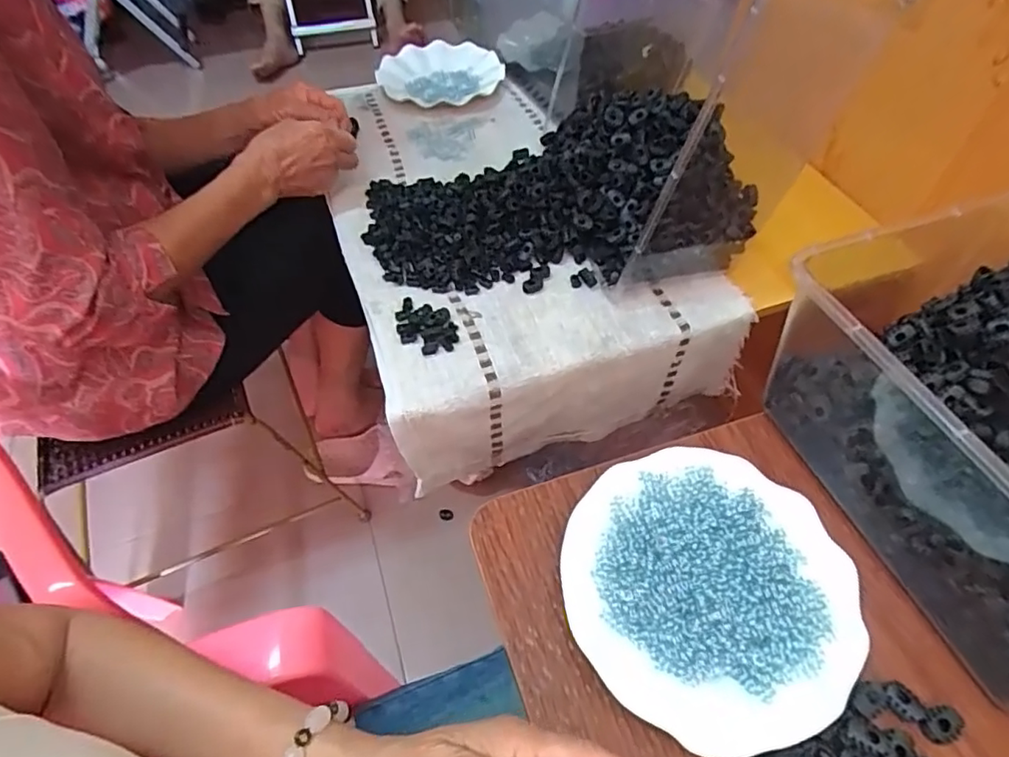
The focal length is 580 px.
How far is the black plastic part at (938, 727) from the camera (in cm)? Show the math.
Edge pixels: (917, 724), (964, 724)
Actual span: about 2.7 cm
Span in pixels = 964 - 917 = 47 px
Distance from the camera = focal length * actual span / span in pixels = 580 * 2.7 / 47 = 33.3 cm
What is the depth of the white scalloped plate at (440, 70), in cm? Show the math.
Edge pixels: (375, 77), (505, 70)
Actual span: about 19.8 cm
Span in pixels = sqrt((505 - 375)^2 + (77 - 70)^2) = 130 px
Distance from the camera = focal length * actual span / span in pixels = 580 * 19.8 / 130 = 88.3 cm
